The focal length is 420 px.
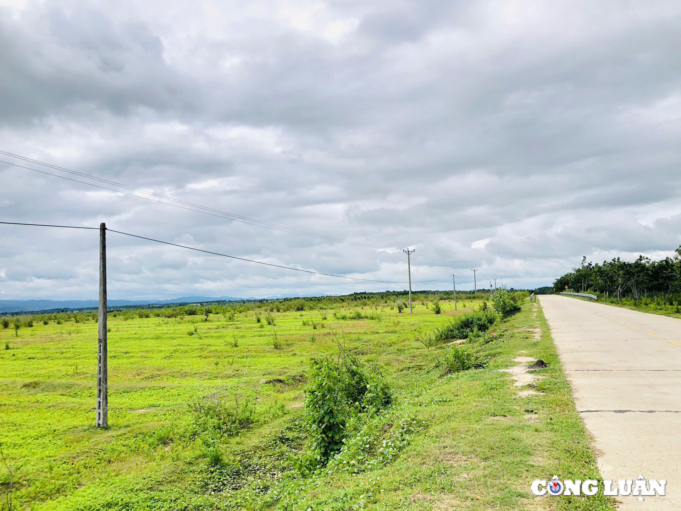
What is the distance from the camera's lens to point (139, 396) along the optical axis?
1530 cm

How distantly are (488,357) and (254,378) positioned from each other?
936cm

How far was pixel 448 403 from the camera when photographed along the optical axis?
31.2ft

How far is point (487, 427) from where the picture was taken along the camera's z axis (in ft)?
24.0

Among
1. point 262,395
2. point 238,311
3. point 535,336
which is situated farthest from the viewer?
point 238,311

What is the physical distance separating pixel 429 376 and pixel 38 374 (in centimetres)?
1710

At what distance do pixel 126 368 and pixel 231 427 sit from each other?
36.8 feet

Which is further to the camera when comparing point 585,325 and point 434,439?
point 585,325

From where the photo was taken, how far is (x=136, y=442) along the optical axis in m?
11.1

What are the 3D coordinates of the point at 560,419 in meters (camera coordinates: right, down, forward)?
(3.77, 2.81, 7.25)

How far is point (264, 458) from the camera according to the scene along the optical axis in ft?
32.6

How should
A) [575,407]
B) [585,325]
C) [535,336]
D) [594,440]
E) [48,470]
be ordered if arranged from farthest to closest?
[585,325]
[535,336]
[48,470]
[575,407]
[594,440]

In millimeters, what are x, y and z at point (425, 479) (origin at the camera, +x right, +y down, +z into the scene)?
(1152, 3045, 5762)

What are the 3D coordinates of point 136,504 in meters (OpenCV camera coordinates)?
(-3.83, 4.66, 7.95)

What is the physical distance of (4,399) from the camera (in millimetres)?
14469

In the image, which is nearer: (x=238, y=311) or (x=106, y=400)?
(x=106, y=400)

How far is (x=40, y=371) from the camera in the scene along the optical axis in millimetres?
19562

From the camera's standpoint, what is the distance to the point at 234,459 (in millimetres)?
9914

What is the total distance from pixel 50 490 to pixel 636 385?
12573mm

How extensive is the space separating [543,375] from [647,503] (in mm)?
6636

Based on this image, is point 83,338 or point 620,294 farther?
point 620,294

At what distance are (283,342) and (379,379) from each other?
16377mm

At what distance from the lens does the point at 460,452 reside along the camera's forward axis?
641 centimetres
